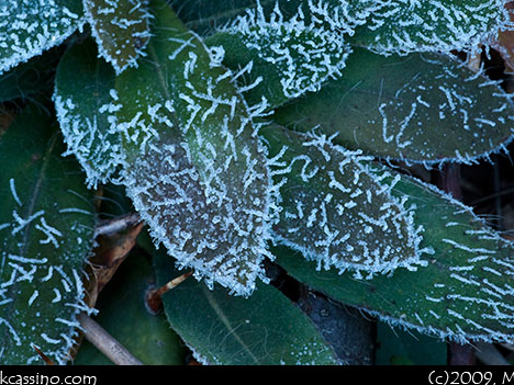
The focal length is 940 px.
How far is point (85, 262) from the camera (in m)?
0.19
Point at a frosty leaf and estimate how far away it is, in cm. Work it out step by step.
Location: (192, 156)
Endpoints: (153, 0), (236, 292)
Size in the image = sqrt((236 - 153)**2 + (292 - 0)**2) = 304 px
True size ~ 5.5 cm
Depth = focal length * true size / size in the image = 940 * 5.5 / 304 = 17.0 cm
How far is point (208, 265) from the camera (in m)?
0.16
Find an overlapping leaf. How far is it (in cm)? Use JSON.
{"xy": [449, 280], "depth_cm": 18.0}
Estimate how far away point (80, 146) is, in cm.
17.8
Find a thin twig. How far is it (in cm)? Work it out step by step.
Location: (107, 342)
Endpoints: (77, 316), (142, 364)
Size in the image = sqrt((142 - 77)**2 + (364 - 316)**2) = 81 px
True size ~ 1.6 cm
Depth = focal length * true size / size in the image = 940 * 1.6 / 81 = 18.6 cm
